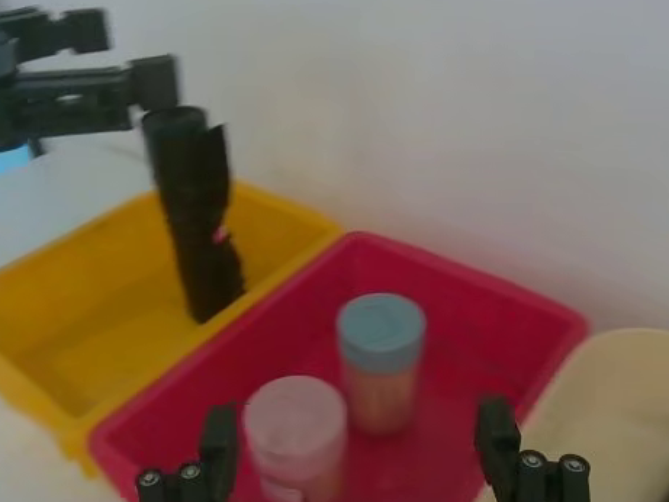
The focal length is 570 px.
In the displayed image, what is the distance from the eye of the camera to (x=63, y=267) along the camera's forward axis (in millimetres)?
449

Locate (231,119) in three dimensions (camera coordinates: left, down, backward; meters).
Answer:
(0.095, -0.120, -0.534)

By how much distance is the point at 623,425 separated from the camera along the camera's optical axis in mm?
350

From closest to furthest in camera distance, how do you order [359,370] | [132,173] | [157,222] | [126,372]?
[359,370] < [126,372] < [157,222] < [132,173]

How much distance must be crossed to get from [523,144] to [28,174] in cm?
55.7

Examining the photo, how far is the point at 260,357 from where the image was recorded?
1.273 feet

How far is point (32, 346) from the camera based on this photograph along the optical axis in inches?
17.48

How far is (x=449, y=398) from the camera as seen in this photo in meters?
0.386

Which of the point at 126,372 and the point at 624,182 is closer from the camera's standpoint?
the point at 624,182

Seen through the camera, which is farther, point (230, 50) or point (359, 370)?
point (230, 50)

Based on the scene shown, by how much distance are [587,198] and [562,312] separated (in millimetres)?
76

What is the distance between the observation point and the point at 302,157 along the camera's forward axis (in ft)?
1.644

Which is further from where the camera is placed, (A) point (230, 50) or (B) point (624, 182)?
(A) point (230, 50)

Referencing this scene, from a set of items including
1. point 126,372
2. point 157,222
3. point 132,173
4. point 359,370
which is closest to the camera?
point 359,370

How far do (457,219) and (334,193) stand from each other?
0.383 ft

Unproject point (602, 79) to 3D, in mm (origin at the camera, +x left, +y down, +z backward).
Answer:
(-152, -97, -328)

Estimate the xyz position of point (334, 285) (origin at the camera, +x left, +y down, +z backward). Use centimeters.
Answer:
(0.0, 2.6, -43.0)

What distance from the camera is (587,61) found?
328mm

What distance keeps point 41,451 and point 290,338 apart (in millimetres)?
180

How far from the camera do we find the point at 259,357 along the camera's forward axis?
38.7cm

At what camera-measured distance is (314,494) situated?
290mm

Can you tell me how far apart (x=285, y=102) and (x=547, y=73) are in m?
0.215

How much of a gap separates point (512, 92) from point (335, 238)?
15.9 cm
